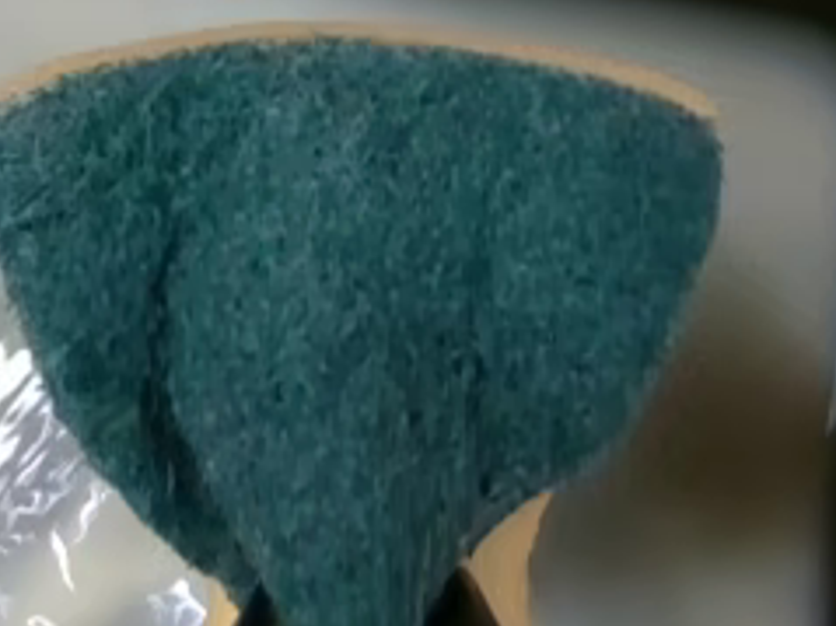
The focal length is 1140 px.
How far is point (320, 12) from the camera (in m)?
0.179
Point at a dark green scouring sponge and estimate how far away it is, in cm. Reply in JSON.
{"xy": [344, 239], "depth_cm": 8.1}
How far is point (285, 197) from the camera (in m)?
0.082
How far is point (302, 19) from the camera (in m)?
0.179
